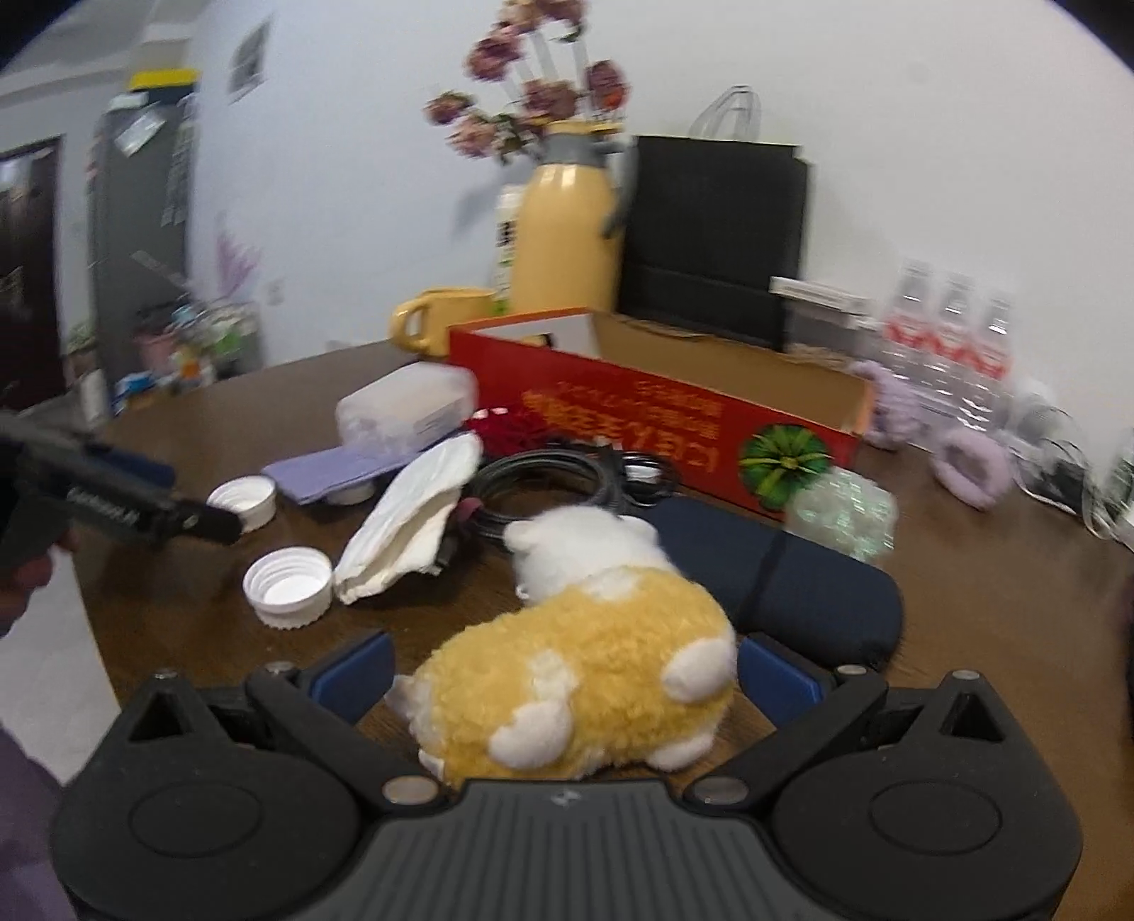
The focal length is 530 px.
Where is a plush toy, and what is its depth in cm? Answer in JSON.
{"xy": [616, 667], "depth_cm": 13.9}
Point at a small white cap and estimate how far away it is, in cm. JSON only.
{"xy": [285, 583], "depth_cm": 21.0}
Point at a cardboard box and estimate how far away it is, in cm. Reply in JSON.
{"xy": [750, 424], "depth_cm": 31.0}
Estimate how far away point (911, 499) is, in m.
0.392
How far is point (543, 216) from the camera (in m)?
0.573
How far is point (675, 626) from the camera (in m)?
0.144
